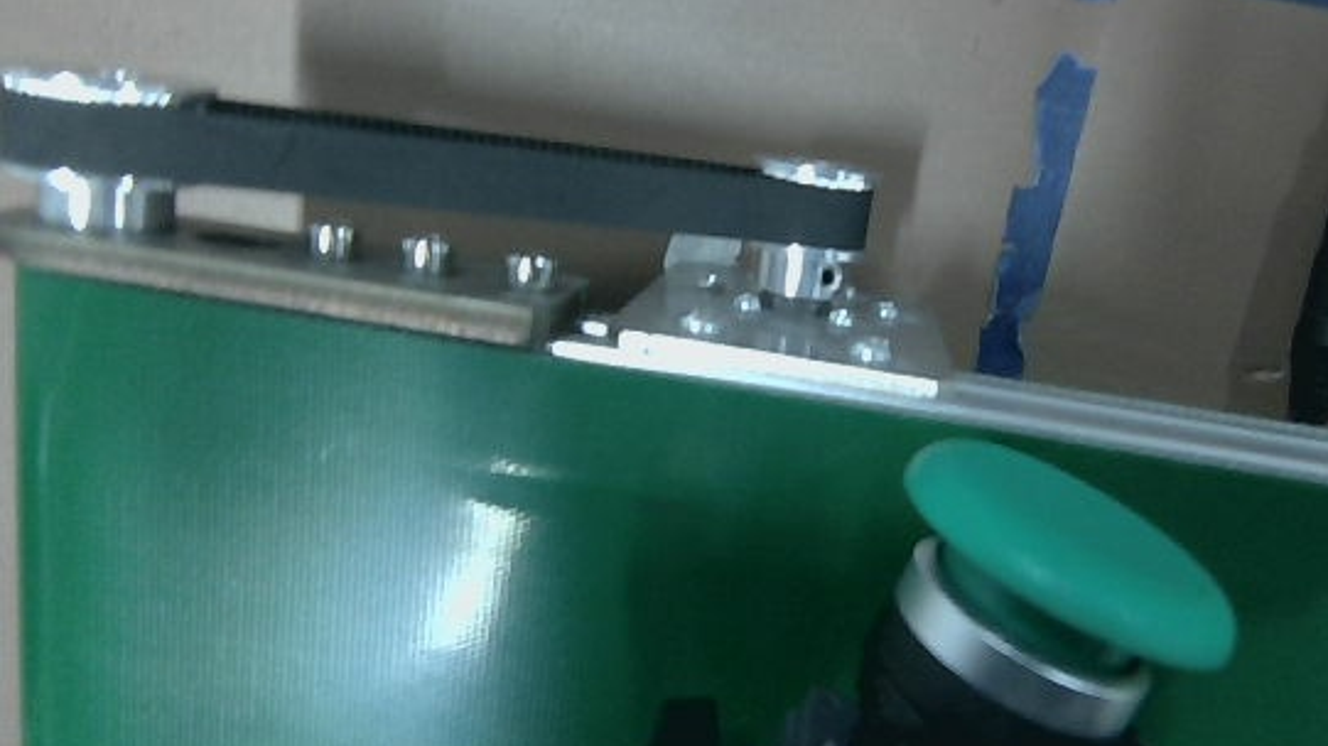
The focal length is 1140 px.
**So how long's the green button at (x=1034, y=528)? Answer in millimeters.**
approximately 41 mm

